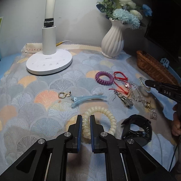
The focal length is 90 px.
the blue hair clip at x=88, y=98 camera distance: 17 centimeters
more distant: the gold earring at x=62, y=95 or the white vase at x=113, y=42: the white vase
nearer item, the point at x=73, y=28 vs the point at x=141, y=91: the point at x=141, y=91
